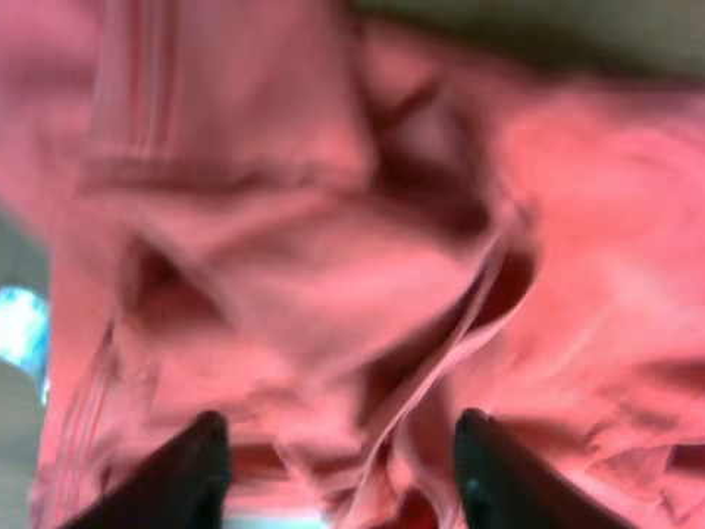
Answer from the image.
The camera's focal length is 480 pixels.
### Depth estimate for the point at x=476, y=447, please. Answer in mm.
81mm

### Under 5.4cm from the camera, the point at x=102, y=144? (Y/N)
N

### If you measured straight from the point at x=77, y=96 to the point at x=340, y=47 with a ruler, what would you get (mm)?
66mm

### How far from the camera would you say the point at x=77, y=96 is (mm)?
116mm

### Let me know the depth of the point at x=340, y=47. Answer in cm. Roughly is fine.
11cm

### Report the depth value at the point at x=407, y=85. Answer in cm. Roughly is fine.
12cm

